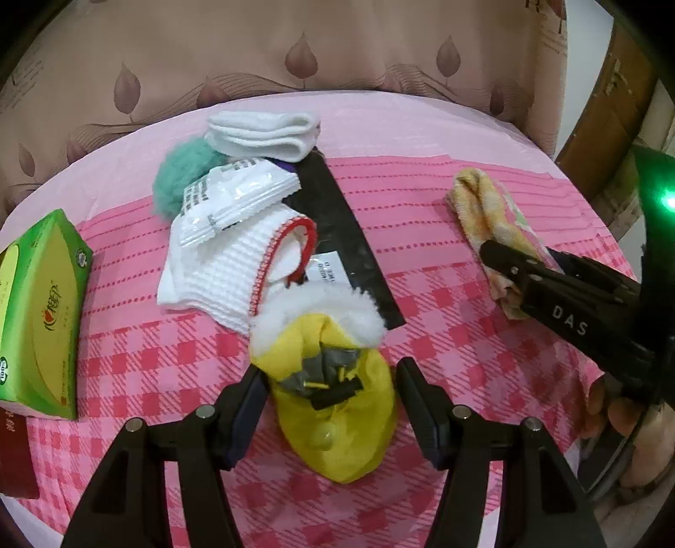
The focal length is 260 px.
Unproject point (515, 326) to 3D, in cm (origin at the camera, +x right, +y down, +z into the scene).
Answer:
(12.3, 2.4, 14.2)

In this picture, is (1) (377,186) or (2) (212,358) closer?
(2) (212,358)

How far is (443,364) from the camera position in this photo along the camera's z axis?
0.420ft

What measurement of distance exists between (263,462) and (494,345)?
144 mm

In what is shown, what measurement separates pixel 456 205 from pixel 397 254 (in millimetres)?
69

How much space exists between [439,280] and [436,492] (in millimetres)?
125

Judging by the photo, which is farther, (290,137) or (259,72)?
(259,72)

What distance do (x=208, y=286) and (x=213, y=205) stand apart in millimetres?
40

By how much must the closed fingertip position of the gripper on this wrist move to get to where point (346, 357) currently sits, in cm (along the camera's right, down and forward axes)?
(0.5, -1.2, -4.3)

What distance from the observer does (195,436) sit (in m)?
0.06

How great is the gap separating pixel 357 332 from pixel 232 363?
71 mm

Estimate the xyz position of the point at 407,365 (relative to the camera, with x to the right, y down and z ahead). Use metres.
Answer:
(0.032, 0.032, 0.104)

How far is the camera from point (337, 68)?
28.1 cm

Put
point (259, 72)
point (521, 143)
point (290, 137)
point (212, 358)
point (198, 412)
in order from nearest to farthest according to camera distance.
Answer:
1. point (198, 412)
2. point (212, 358)
3. point (290, 137)
4. point (259, 72)
5. point (521, 143)

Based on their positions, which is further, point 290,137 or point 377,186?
point 377,186

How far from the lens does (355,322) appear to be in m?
0.09

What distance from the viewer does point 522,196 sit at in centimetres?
22.6

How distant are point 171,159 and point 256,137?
2.40 inches

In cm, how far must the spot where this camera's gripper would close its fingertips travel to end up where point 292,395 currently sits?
4.1

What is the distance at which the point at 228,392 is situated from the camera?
0.277 feet

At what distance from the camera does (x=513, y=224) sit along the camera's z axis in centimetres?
14.2

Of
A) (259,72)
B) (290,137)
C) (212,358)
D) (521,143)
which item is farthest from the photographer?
(521,143)

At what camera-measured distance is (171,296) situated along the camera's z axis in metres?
0.12

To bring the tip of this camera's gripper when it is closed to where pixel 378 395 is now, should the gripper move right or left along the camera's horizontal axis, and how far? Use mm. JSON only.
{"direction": "right", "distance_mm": 18}

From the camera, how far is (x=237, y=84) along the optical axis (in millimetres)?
274

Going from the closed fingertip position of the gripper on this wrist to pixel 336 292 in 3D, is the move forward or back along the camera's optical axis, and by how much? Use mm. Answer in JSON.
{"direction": "back", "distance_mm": 31}

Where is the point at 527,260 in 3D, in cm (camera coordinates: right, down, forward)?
(11.4, -1.8, 12.1)
